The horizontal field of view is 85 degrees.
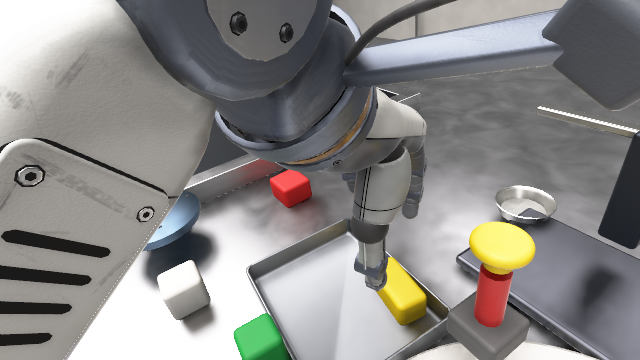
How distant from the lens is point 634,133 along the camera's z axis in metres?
0.257

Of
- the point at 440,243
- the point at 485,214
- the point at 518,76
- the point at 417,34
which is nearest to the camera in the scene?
the point at 440,243

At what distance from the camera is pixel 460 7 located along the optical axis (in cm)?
287.2

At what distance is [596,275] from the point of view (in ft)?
0.995

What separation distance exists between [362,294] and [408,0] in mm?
3571

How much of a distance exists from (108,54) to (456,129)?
59.4 centimetres

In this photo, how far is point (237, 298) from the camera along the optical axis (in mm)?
357

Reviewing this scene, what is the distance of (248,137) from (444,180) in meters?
0.384

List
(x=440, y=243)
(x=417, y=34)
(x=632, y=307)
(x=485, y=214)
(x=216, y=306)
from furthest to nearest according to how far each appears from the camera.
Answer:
(x=417, y=34) → (x=485, y=214) → (x=440, y=243) → (x=216, y=306) → (x=632, y=307)

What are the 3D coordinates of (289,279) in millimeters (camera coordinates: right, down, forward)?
(-32, 104, 364)

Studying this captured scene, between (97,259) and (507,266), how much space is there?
0.166m

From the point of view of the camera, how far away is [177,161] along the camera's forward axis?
0.083 meters

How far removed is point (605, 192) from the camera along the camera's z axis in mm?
406

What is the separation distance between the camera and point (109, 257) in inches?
3.09

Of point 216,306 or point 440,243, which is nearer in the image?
point 216,306

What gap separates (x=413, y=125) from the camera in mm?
198

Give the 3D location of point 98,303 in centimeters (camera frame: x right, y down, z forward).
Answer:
(-5.2, 2.9, 8.2)

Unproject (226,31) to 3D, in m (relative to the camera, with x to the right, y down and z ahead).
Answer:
(-0.019, -0.031, 0.072)

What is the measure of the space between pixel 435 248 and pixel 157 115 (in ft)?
1.147

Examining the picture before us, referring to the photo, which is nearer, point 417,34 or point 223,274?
point 223,274

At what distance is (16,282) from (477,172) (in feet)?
1.622

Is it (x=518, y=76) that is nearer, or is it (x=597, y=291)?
(x=597, y=291)

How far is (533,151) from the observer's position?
1.635ft
